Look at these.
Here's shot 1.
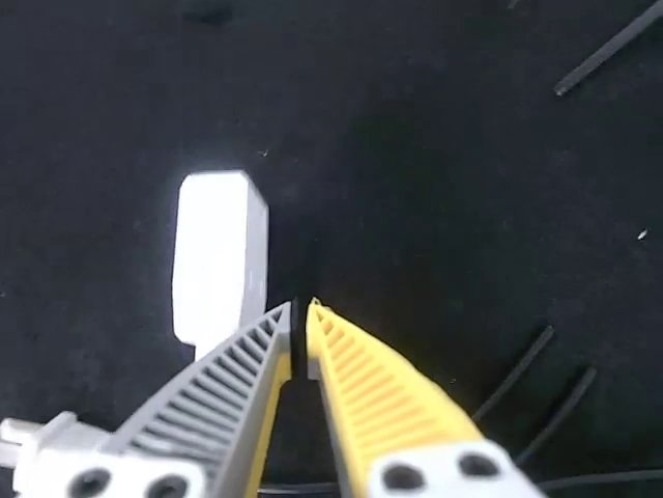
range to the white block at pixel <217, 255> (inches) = 5.5
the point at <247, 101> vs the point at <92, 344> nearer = point at <92, 344>
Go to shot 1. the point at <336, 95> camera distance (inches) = 7.6
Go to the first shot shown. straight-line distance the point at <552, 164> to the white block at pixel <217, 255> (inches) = 5.0
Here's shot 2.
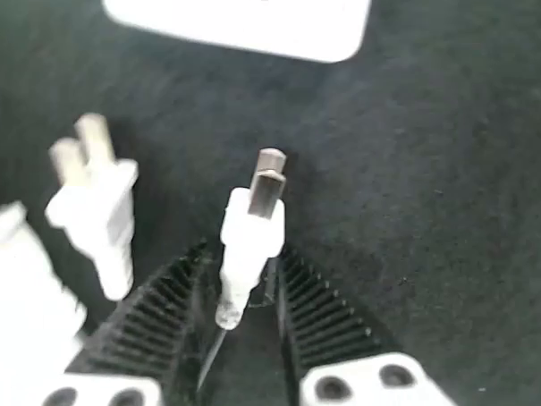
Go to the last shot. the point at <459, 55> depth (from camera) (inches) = 4.1
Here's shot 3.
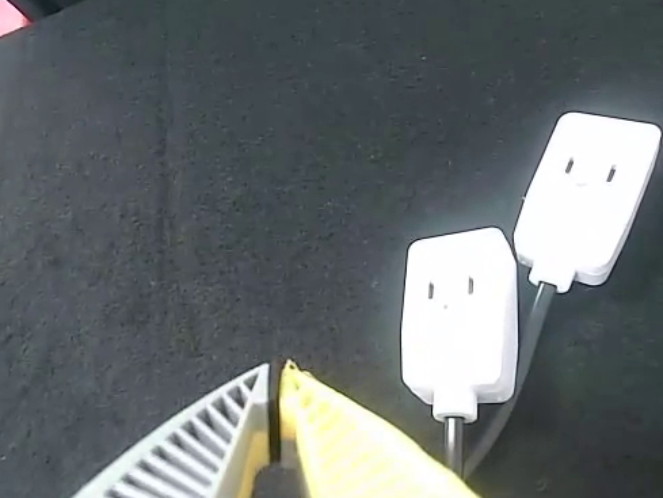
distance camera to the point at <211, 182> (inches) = 10.4
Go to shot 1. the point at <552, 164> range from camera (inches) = 7.0
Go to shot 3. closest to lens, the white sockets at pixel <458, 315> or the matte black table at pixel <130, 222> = white sockets
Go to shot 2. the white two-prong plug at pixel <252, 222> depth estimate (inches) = 3.9
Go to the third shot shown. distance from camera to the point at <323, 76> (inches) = 11.0
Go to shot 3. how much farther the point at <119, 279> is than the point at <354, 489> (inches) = 6.0
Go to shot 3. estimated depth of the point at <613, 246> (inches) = 7.1
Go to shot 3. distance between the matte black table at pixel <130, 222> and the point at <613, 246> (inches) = 7.4
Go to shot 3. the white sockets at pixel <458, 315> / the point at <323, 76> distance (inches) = 5.8
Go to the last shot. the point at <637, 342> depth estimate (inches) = 7.1
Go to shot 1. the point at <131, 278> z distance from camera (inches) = 6.6
